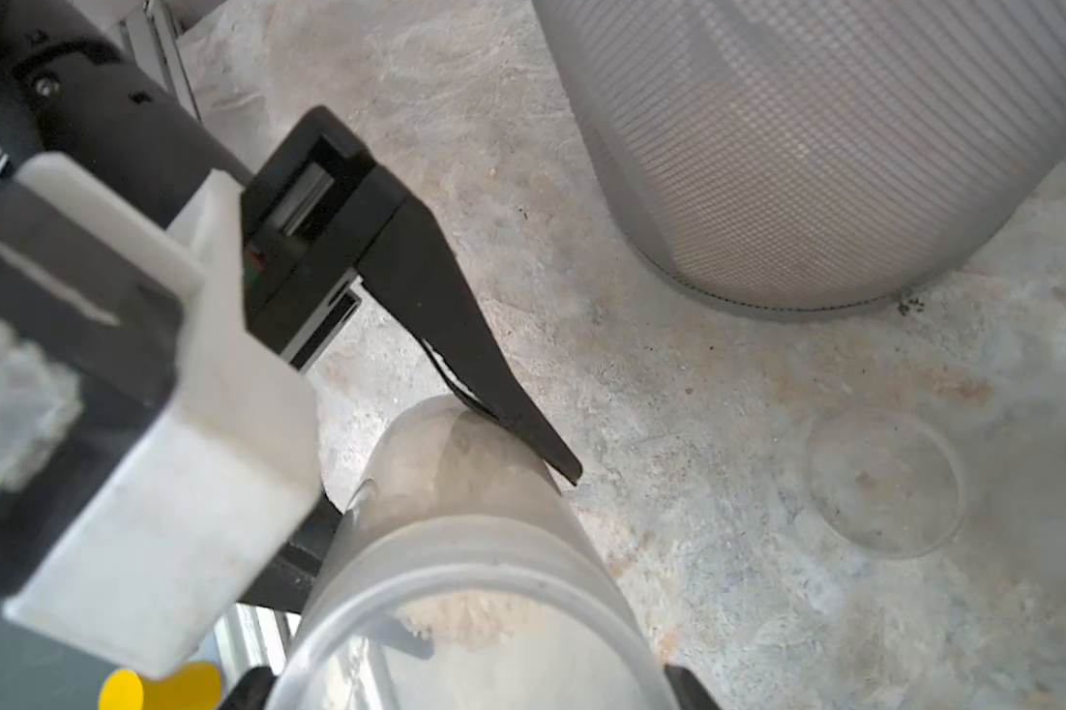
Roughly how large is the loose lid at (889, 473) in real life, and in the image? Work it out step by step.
True size ≈ 6.5 cm
Endpoints: (854, 544), (917, 417)
Size in the image = sqrt((917 - 854)^2 + (544 - 417)^2) = 142 px
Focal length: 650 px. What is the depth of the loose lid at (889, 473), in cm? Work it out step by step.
Distance = focal length * true size / size in the image = 650 * 6.5 / 142 = 29.8 cm
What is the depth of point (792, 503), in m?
0.32
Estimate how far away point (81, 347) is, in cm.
6.6
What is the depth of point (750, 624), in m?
0.31
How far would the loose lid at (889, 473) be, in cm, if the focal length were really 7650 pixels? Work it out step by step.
Distance = focal length * true size / size in the image = 7650 * 6.5 / 142 = 350.2 cm
